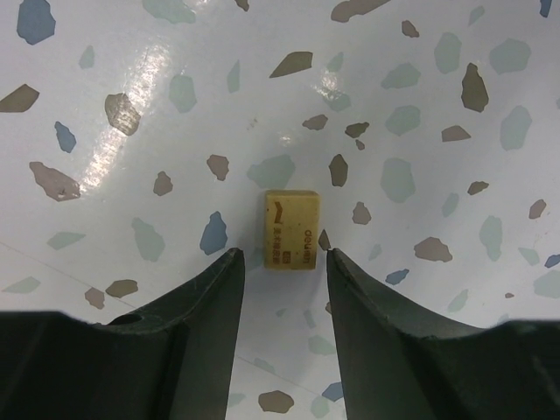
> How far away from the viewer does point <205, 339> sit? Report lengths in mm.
The camera sees point <205, 339> at a depth of 79 mm.
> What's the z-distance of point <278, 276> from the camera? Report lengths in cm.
From where the picture was taken, point <278, 276> is about 16 cm away.
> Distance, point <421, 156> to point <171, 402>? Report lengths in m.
The segment joining point <421, 156> and point <171, 402> has a length of 0.14 m.
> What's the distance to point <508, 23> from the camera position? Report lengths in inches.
In this image, the depth of point <508, 23> is roughly 6 in.
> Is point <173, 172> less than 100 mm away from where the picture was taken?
no
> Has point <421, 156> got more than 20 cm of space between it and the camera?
no
